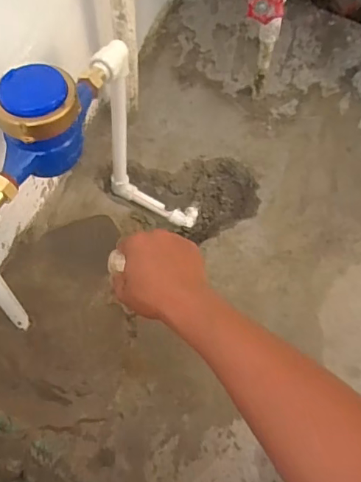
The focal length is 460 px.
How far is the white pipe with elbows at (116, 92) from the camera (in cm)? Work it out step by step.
Opposite edges: (107, 43), (187, 227)
Real size ≈ 28.0 cm
Size in the image = √((187 - 107)² + (227 - 43)²) = 201 px
Distance from the camera = focal length · real size / size in the image = 460 · 28.0 / 201 = 64.1 cm
